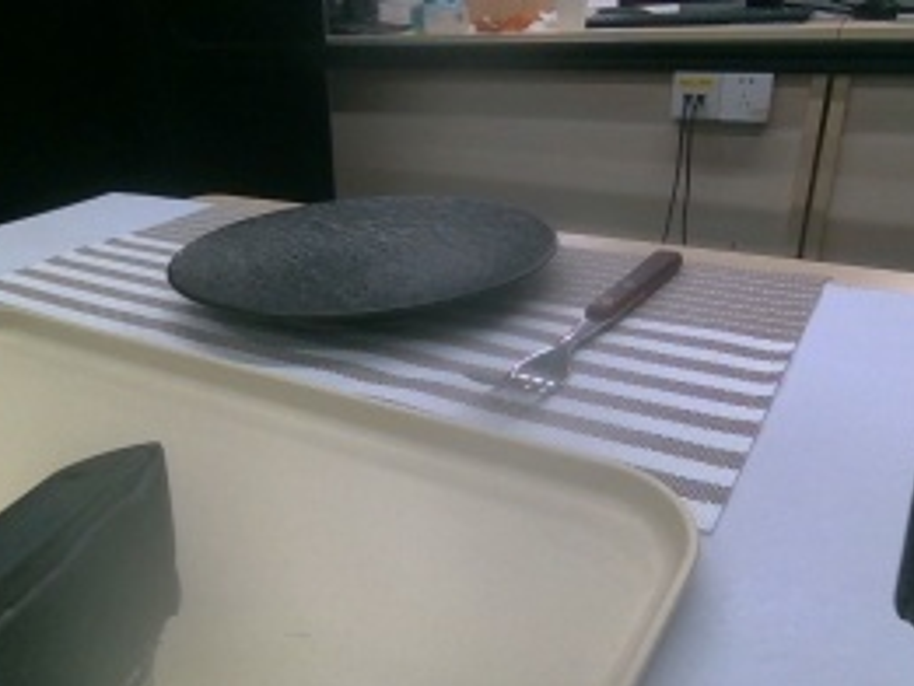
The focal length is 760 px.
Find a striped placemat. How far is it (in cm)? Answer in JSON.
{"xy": [660, 407], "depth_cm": 28.7}
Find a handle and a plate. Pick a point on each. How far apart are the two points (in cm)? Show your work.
Handle: pixel (660, 267), depth ≈ 39.8 cm
Plate: pixel (355, 257), depth ≈ 44.2 cm
Gap in the image plane ≈ 16.6 cm
Depth gap = 44.2 - 39.8 = 4.4 cm
Total distance = √(gap in the image plane² + depth gap²) = √(16.6² + 4.4²) = 17.2 cm
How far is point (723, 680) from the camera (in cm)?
17.3
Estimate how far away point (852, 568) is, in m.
0.20
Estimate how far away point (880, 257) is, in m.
1.39
